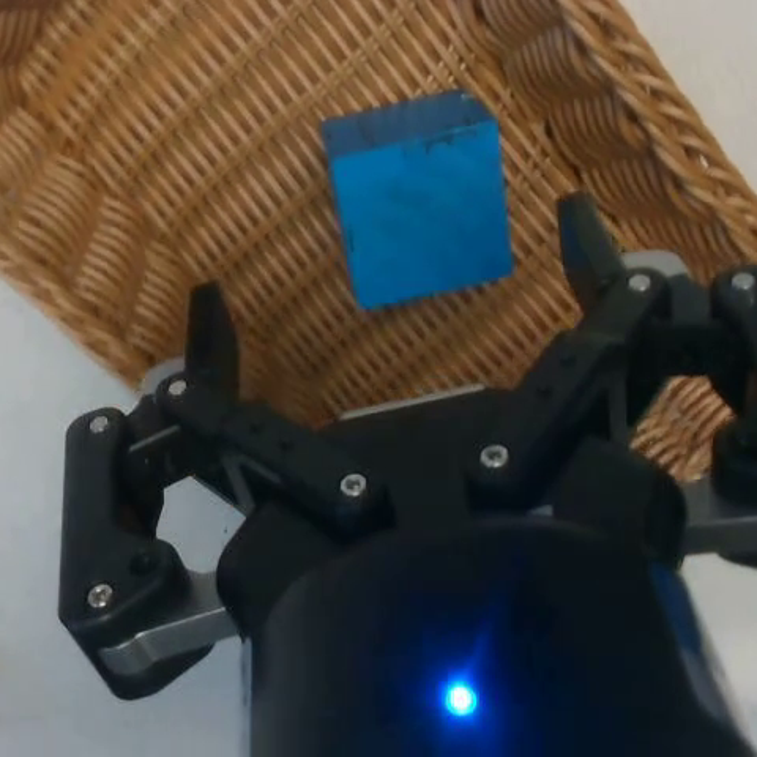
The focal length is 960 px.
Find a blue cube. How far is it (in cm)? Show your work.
Location: (417, 197)
Edge pixels: (339, 216), (504, 180)
Span in the image = sqrt((504 - 339)**2 + (216 - 180)**2) = 169 px
Physical span ~ 4.9 cm
Depth = focal length * physical span / span in the image = 960 * 4.9 / 169 = 27.8 cm
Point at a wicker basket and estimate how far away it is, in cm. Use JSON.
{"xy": [19, 191], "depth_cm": 31.2}
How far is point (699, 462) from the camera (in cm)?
35.4
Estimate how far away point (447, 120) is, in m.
0.287
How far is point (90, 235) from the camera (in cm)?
32.6
